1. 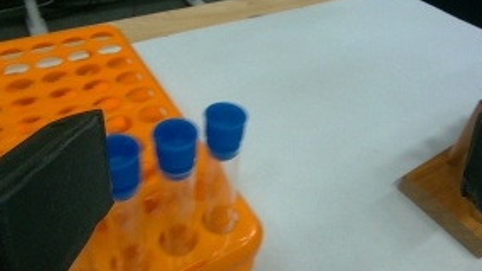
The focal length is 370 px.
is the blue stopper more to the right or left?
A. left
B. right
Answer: A. left
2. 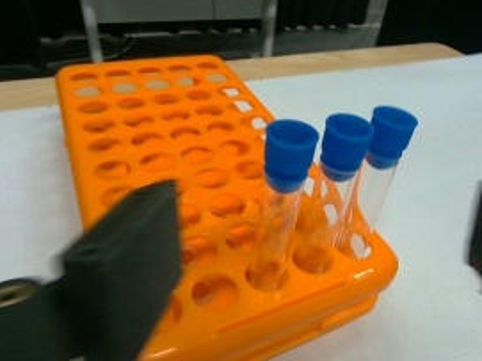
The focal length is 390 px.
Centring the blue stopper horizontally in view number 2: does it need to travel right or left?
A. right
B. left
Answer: B. left
